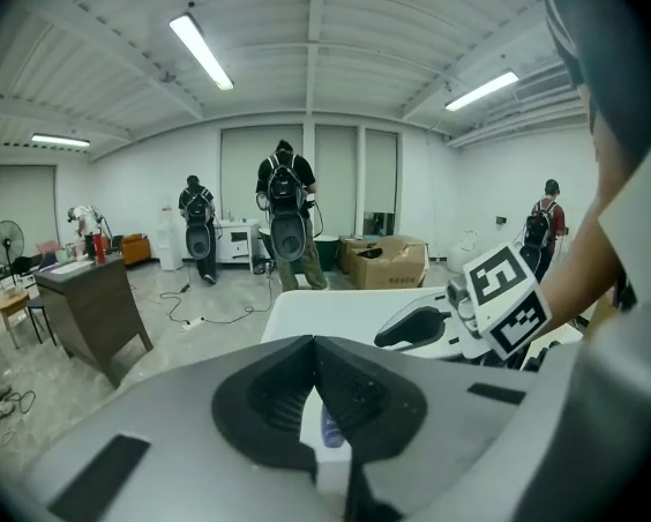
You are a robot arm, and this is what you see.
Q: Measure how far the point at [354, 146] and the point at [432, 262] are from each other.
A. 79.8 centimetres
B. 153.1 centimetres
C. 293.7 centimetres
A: C
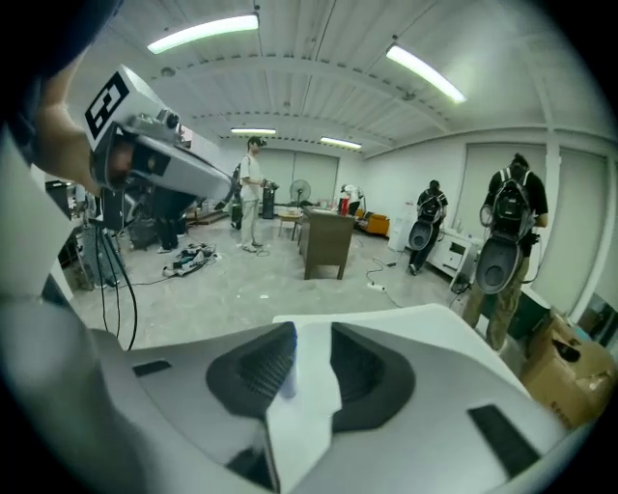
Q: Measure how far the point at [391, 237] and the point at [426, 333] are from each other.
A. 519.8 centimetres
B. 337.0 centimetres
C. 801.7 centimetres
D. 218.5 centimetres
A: B
